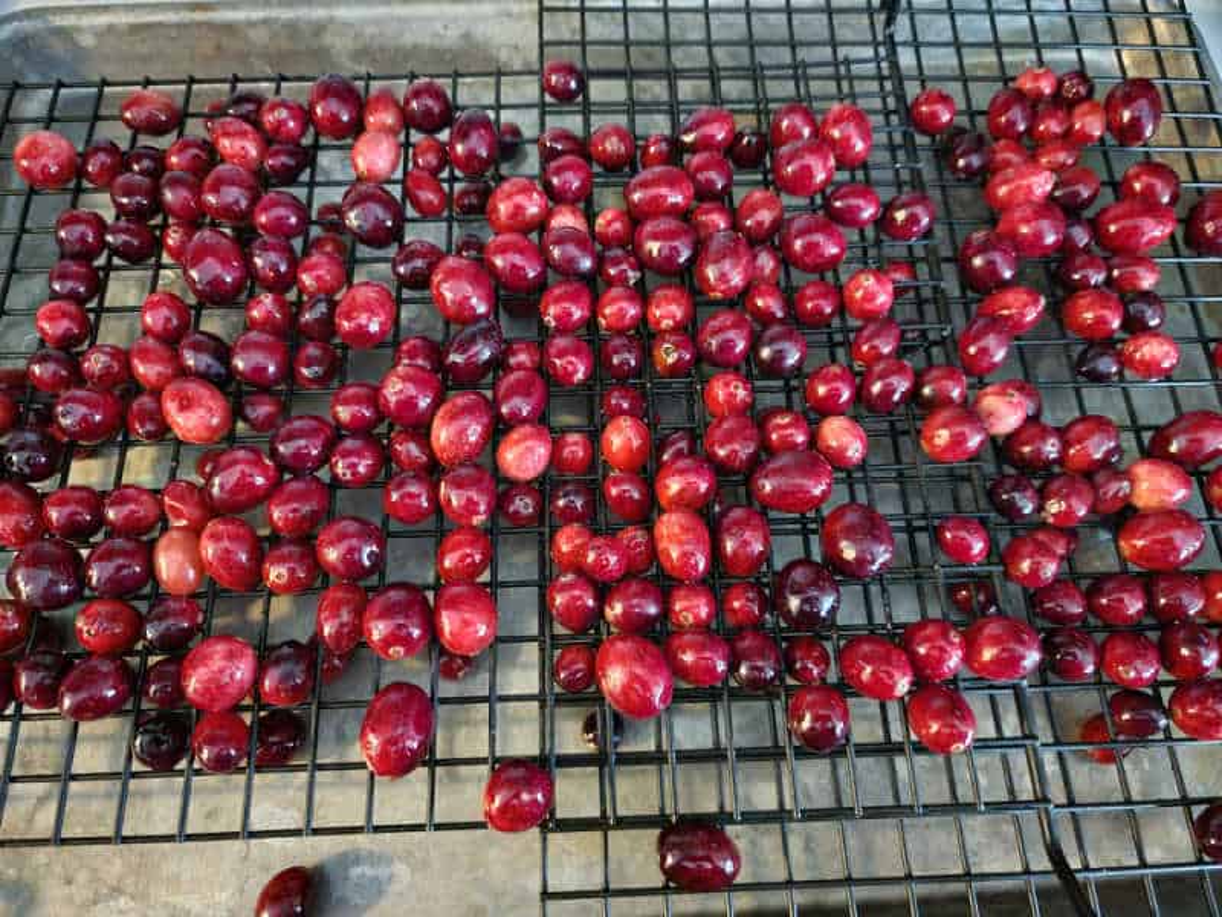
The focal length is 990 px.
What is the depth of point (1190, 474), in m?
0.261
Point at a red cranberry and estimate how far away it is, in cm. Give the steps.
Position in the image: (396, 729)
Edges: (384, 775), (408, 683)
Apparent span = √((408 - 384)² + (775 - 683)²) = 95 px
Physical span ≈ 2.1 cm
Distance = focal length · physical span / apparent span = 990 · 2.1 / 95 = 21.9 cm
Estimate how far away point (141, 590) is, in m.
0.246
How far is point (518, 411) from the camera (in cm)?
24.3
